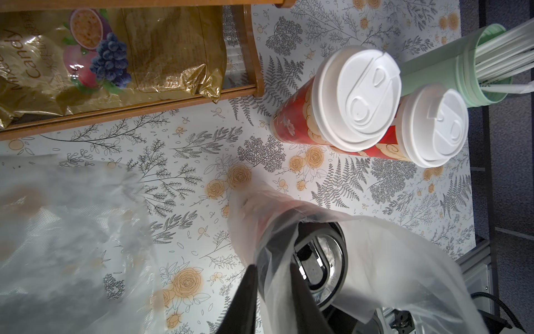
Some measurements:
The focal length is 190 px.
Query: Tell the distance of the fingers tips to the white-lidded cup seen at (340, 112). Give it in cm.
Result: 12.3
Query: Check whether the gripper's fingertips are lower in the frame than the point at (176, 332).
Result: no
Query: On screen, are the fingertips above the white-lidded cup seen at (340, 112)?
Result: no
